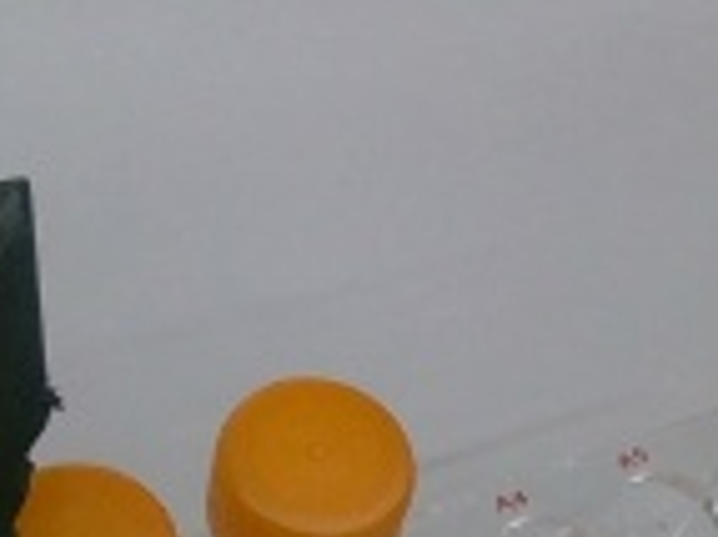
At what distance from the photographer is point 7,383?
8.3cm

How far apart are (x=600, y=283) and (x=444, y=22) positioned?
131 millimetres

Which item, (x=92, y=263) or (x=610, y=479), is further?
(x=92, y=263)

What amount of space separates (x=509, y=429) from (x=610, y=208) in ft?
0.318

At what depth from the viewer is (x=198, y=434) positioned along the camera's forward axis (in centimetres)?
25.7

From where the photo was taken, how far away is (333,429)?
114 mm

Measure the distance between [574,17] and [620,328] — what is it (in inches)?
6.24

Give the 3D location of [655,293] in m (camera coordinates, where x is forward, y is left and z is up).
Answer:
(0.316, -0.085, -0.007)

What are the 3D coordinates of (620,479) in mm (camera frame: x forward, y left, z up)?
(181, -42, -34)

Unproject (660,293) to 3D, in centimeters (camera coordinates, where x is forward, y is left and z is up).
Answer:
(31.6, -8.6, -0.7)

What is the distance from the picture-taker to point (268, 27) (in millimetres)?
378

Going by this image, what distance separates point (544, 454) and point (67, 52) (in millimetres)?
199

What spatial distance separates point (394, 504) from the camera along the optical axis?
11.0cm

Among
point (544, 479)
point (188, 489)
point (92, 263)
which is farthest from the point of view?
point (92, 263)

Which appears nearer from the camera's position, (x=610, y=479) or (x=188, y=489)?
(x=610, y=479)

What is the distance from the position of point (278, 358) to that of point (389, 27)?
161 mm

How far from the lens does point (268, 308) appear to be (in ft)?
0.945

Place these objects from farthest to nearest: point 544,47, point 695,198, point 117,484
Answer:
point 544,47 → point 695,198 → point 117,484

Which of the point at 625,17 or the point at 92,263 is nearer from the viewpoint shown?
the point at 92,263

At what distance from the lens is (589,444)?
27.5cm

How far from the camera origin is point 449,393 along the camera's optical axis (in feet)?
0.914

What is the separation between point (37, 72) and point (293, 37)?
89mm

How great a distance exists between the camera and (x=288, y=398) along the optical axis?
0.379 ft
